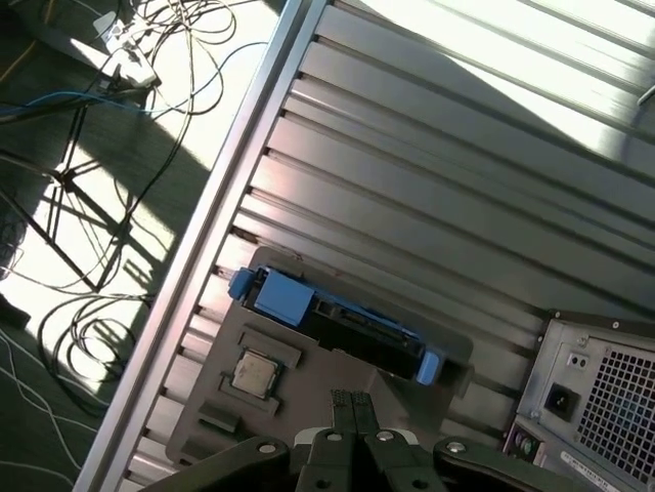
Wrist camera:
The spot at pixel (11,166) farther than the computer case at pixel (598,401) by? Roughly is fine. Tell me briefly.
88 cm farther.
The ribbed worktop at pixel (462,185) farther than the disk at pixel (353,324) by? Roughly is fine. Tell me briefly.
16 cm farther.
The spot at pixel (163,265) farther than the spot at pixel (483,457) by? Roughly is fine. Tell me briefly.
110 cm farther.
The spot at pixel (415,138) farther than the spot at pixel (364,354) by? Roughly is fine. Tell me briefly.
16 cm farther.
distance camera the processor chip at pixel (253,373)
Roughly is fine. Tell me briefly.
Depth: 35 cm.
The spot at pixel (580,344) is how far from the camera? Roughly is fine. Answer in a sentence.
Its depth is about 34 cm.
